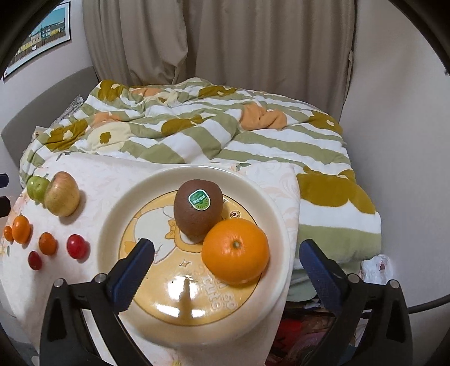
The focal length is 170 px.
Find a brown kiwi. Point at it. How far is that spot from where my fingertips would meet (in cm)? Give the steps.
Where the fingertips would meet: at (226, 240), depth ≈ 12.9 cm
Brown kiwi: at (198, 215), depth ≈ 15.9 cm
Ahead = object depth − fingertip depth = 15.9 − 12.9 = 3.0 cm
Right of the fingertips ≈ -2.6 cm
Down from the fingertips ≈ -1.5 cm
Straight-line distance = √(ahead² + right² + down²) = √(3.0² + (-2.6)² + (-1.5)²) = 4.2 cm
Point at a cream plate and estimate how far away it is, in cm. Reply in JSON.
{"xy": [112, 225], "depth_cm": 16.8}
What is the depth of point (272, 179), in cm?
23.5
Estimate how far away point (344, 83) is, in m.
0.731
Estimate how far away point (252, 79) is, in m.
1.049
